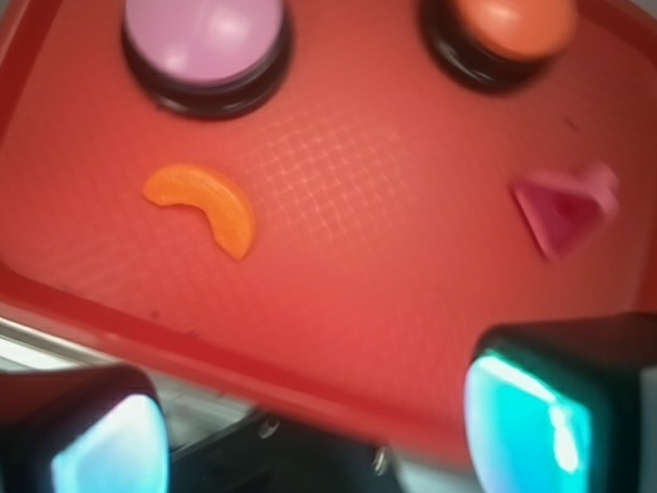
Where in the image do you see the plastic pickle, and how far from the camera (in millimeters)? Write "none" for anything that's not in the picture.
none
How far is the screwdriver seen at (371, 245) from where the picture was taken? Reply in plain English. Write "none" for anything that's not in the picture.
none
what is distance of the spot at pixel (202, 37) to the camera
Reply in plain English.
The range from the camera to the spot at pixel (202, 37) is 175 millimeters.
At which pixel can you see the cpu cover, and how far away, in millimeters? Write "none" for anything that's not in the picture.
none
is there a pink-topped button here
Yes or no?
Yes
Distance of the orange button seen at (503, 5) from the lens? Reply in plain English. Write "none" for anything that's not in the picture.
The estimated depth of the orange button seen at (503, 5) from the camera is 194 millimeters.
